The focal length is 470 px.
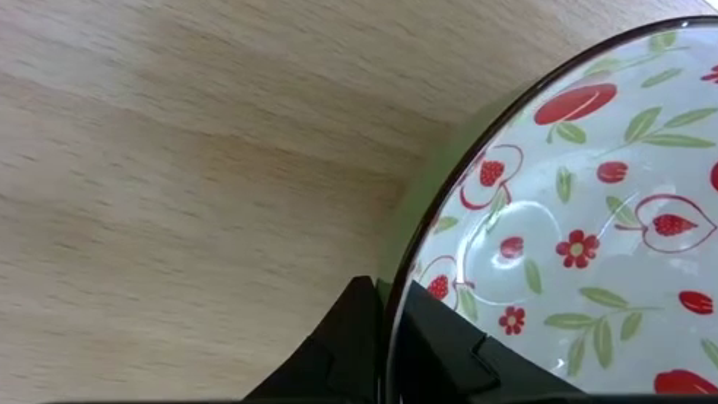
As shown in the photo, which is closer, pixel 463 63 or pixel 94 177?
pixel 94 177

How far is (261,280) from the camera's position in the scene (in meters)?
0.131

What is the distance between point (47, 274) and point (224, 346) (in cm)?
4.9

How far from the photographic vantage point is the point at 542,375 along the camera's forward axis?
0.209 ft

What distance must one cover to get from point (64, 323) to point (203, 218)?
4.4 cm

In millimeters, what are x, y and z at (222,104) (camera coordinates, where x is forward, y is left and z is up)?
(115, 33, 24)

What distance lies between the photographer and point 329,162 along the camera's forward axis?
0.128 metres

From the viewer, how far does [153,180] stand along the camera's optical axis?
0.376 feet

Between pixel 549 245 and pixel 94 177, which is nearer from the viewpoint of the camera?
pixel 94 177

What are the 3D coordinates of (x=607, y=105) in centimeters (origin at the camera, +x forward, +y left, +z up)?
(11.7, -6.1, 2.3)

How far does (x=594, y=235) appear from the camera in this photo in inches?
5.42

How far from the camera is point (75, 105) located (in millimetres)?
105

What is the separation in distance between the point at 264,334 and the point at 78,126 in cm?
7.3

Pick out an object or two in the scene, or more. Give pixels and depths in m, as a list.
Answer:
- patterned mini bowl (612, 239): 0.138 m

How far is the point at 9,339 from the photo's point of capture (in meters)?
0.113

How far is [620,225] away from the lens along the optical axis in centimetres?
13.7
